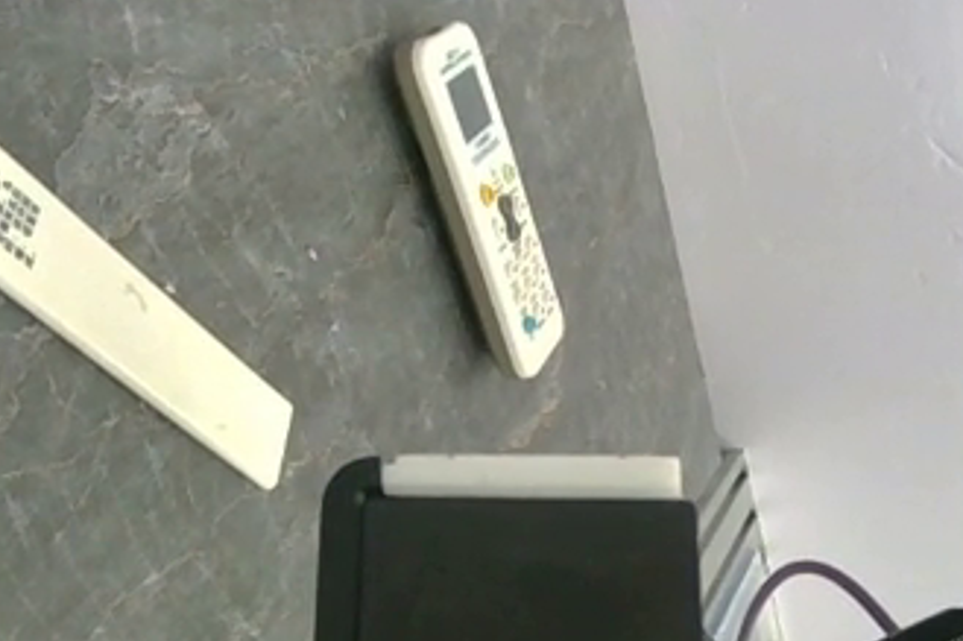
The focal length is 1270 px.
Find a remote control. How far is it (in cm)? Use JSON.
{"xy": [440, 68], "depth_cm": 44.7}
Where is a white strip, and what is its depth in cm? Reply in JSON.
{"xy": [62, 273], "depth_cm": 29.2}
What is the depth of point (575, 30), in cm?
64.2
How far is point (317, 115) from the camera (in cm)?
40.8
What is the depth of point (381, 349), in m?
0.431
